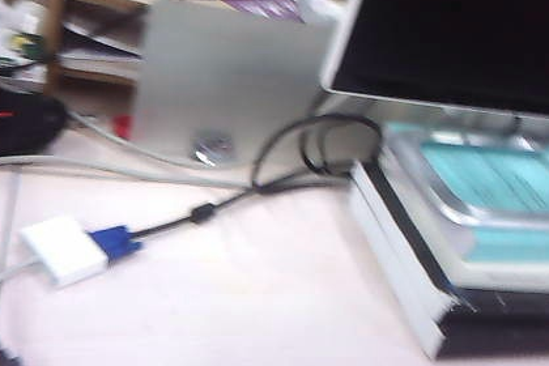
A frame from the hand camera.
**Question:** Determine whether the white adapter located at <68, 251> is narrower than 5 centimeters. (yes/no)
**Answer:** yes

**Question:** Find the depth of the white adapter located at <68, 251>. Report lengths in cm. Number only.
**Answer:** 44.9

